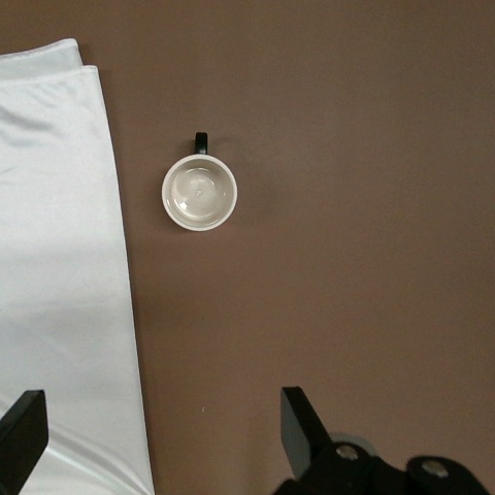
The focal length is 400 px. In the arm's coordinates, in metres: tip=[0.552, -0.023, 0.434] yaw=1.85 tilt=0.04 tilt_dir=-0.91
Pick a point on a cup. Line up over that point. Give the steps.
Cup: at (199, 190)
Where the gripper would land: (191, 251)
Offset right in the image ≈ 0.013 m
Offset up in the image ≈ 0.089 m
Image right, in the arm's axes = (cos(yaw), sin(yaw)) = (cos(1.85), sin(1.85)) = (-0.276, 0.961)
Image up, in the arm's axes = (-sin(yaw), cos(yaw)) = (-0.961, -0.276)
Move = offset right · image right + offset up · image up = 0.013 · (-0.276, 0.961) + 0.089 · (-0.961, -0.276) = (-0.089, -0.012) m
Target = tip + move = (0.552, -0.023) + (-0.089, -0.012) = (0.463, -0.035) m
Distance to move = √((-0.089)² + (-0.012)²) = 0.090 m
Lined up to begin with (within 0.02 m)? 0.090 ≥ 0.02, so no
